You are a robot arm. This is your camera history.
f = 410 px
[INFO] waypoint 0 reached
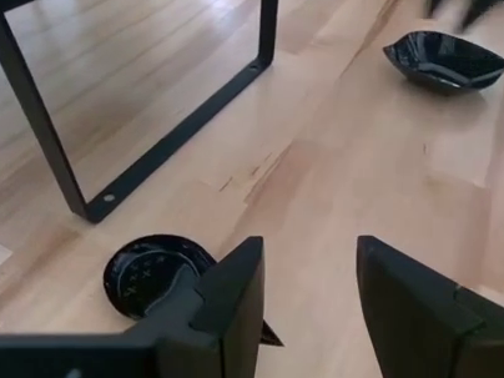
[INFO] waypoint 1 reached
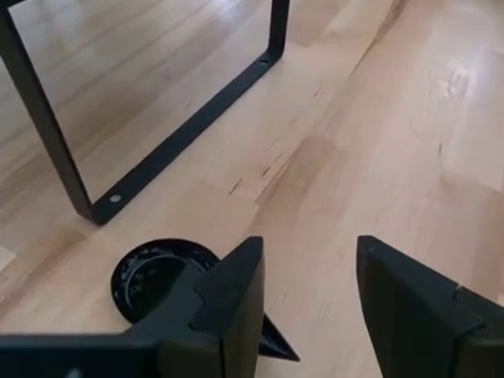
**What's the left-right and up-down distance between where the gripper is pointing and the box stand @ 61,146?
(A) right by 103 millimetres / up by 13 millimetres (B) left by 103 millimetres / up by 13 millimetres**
(B)

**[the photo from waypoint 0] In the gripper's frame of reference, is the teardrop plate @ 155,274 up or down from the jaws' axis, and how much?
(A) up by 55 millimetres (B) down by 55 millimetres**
(B)

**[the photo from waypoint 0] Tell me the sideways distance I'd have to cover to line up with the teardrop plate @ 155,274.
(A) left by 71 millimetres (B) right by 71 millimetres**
(A)

